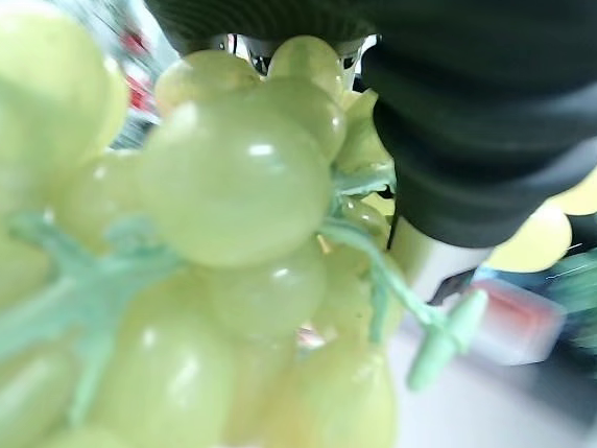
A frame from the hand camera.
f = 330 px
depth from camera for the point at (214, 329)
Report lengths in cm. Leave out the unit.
7.6
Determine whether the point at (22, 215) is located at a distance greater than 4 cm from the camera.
Yes
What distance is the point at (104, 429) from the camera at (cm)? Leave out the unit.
7.0
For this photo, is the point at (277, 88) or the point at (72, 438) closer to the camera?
point at (72, 438)
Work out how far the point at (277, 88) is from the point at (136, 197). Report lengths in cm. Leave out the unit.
4.7
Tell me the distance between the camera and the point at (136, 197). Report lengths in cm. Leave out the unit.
8.2
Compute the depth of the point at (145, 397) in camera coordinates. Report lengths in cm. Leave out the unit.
6.5
